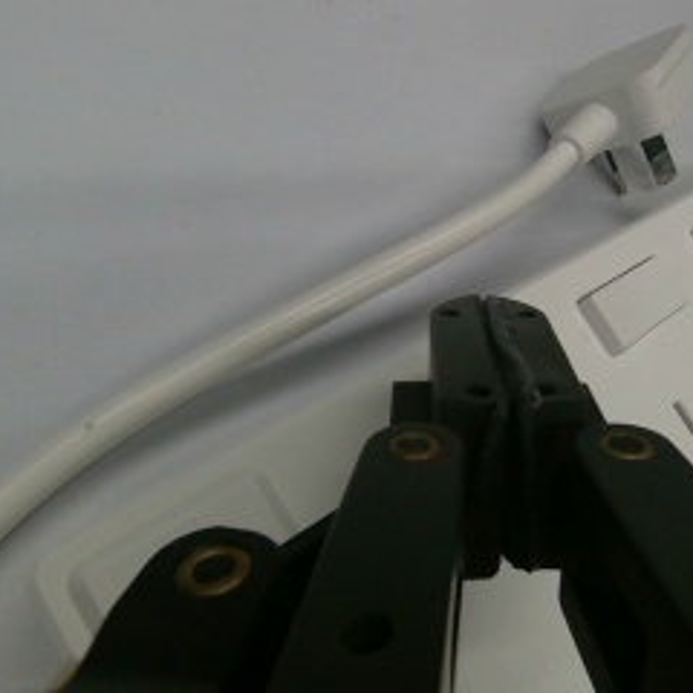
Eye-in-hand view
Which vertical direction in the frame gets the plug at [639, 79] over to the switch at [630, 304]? Down.
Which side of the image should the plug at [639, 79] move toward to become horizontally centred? Left.
